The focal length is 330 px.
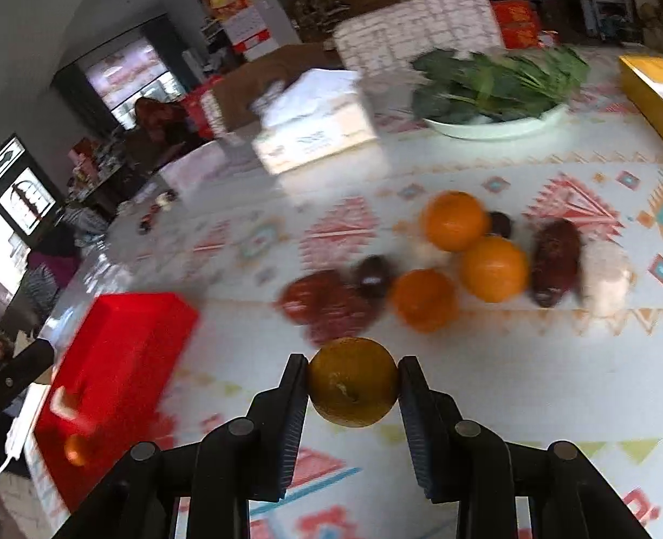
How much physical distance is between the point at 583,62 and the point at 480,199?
0.635 feet

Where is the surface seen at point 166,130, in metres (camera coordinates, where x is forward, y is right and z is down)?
(3.207, -1.890, -1.574)

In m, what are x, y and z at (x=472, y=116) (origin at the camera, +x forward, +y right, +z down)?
(0.273, 0.132, -0.147)

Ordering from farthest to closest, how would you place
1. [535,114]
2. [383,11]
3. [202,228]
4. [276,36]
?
[276,36]
[383,11]
[202,228]
[535,114]

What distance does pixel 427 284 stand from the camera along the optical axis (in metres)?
0.17

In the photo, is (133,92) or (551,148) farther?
(133,92)

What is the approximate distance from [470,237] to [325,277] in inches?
3.76

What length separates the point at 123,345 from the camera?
0.33 m

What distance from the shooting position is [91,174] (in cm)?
336.8

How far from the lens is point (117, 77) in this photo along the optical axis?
4.42 metres

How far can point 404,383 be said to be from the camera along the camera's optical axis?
98 mm

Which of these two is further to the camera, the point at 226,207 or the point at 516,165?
the point at 226,207

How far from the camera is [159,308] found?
1.041 feet

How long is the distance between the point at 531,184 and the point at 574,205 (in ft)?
0.14

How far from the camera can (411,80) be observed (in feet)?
1.57

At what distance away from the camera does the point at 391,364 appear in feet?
0.35

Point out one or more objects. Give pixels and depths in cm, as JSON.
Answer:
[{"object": "orange", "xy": [353, 381], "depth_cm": 10.1}, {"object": "bench", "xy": [545, 370], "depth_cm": 13.2}]

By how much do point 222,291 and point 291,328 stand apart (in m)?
0.11
